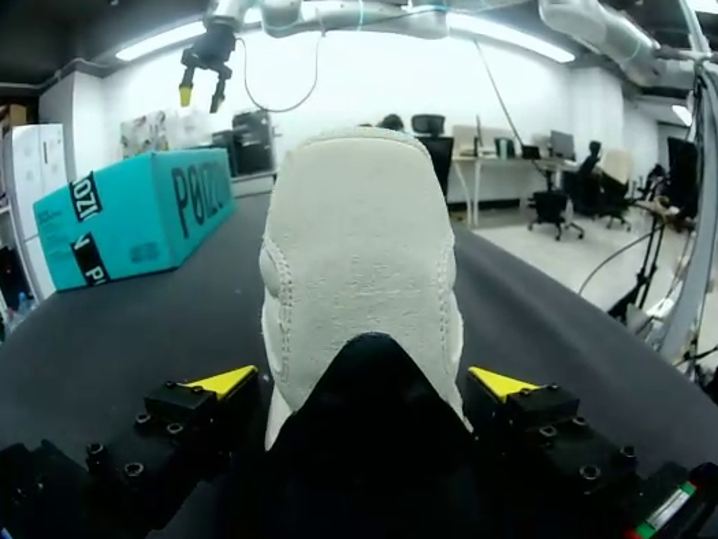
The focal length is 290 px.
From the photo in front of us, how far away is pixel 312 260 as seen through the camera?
0.074 m

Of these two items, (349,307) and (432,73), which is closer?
(349,307)

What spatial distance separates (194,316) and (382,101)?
3272mm

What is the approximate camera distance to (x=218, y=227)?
0.510 m

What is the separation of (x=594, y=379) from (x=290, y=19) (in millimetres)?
812

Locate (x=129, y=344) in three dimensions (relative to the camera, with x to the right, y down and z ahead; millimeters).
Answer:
(-193, 64, 180)

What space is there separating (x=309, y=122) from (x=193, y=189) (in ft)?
9.238

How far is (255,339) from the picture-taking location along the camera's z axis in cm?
19.0

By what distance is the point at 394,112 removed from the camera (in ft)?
9.565

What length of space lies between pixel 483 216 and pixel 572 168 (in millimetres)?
1575

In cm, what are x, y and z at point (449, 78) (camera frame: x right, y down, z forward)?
(109.2, -231.5, 283.1)

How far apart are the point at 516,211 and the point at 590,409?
398.4 centimetres

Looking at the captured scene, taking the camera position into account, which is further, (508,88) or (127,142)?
(508,88)

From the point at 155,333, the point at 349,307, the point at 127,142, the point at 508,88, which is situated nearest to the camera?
the point at 349,307

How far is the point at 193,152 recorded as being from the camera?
1.312 ft

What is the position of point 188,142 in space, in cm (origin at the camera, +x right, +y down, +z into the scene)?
(-172.9, -126.2, 233.8)

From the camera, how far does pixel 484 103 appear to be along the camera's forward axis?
300.8 centimetres

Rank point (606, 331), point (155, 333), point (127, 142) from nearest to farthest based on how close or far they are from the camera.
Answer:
point (606, 331) < point (155, 333) < point (127, 142)

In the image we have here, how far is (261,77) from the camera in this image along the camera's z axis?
2496 millimetres

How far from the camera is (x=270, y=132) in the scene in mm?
2474

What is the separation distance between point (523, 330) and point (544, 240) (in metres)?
2.916

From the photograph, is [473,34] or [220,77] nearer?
[220,77]

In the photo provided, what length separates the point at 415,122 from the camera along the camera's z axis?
188.1 centimetres
